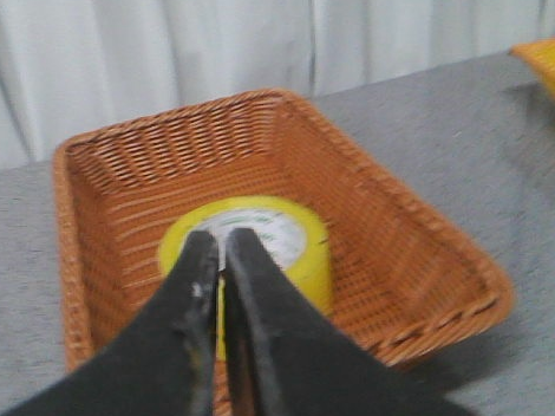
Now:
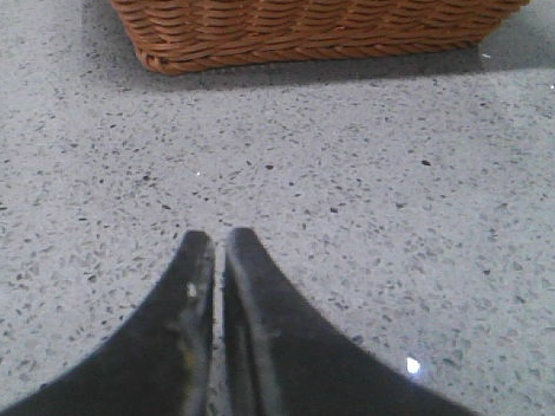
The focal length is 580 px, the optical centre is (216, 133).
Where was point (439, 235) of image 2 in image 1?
out of view
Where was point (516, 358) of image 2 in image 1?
out of view
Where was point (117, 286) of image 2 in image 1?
out of view
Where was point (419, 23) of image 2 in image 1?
hidden
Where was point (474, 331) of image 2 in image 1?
out of view
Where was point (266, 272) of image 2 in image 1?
on the gripper
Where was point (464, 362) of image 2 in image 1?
out of view
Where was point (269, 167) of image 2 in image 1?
out of view
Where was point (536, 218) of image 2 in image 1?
out of view
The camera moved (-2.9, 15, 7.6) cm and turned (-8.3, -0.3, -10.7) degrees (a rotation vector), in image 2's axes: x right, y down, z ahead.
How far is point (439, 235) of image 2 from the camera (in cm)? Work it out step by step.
In image 1: out of view, so can't triangulate
Depth by eye: about 18.6 cm
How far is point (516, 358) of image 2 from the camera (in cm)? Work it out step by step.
In image 1: out of view, so can't triangulate
Depth by eye: about 15.1 cm
